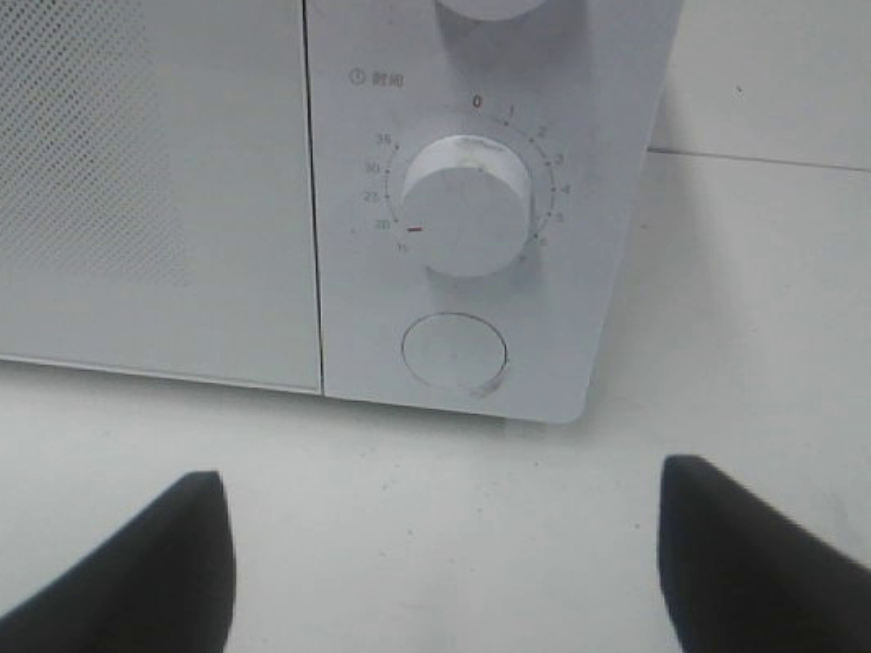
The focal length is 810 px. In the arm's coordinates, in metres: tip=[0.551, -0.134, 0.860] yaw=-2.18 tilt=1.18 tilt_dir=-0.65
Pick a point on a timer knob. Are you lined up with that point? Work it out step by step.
Timer knob: pixel (468, 205)
Where the gripper would land if lowered straight down: below the picture
Gap right in the picture ≈ 0.014 m
Gap up in the picture ≈ 0.111 m
Picture right, in the arm's axes = (cos(yaw), sin(yaw)) = (cos(-2.18), sin(-2.18)) = (-0.572, -0.820)
Picture up, in the arm's axes = (-sin(yaw), cos(yaw)) = (0.820, -0.572)
Move = gap right * picture right + gap up * picture up = 0.014 * (-0.572, -0.820) + 0.111 * (0.820, -0.572) = (0.083, -0.075) m
New position = tip + move = (0.551, -0.134) + (0.083, -0.075) = (0.634, -0.209) m
Length of the move = sqrt(0.083^2 + (-0.075)^2) = 0.112 m
Lined up (within 0.02 m)? 0.112 >= 0.02, so no
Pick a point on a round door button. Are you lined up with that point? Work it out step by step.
Round door button: pixel (456, 355)
Where the gripper would land if lowered straight down: below the picture
Gap right in the picture ≈ 0.022 m
Gap up in the picture ≈ 0.121 m
Picture right, in the arm's axes = (cos(yaw), sin(yaw)) = (cos(-2.18), sin(-2.18)) = (-0.572, -0.820)
Picture up, in the arm's axes = (-sin(yaw), cos(yaw)) = (0.820, -0.572)
Move = gap right * picture right + gap up * picture up = 0.022 * (-0.572, -0.820) + 0.121 * (0.820, -0.572) = (0.087, -0.087) m
New position = tip + move = (0.551, -0.134) + (0.087, -0.087) = (0.638, -0.221) m
Length of the move = sqrt(0.087^2 + (-0.087)^2) = 0.123 m
Lined up (within 0.02 m)? 0.123 >= 0.02, so no
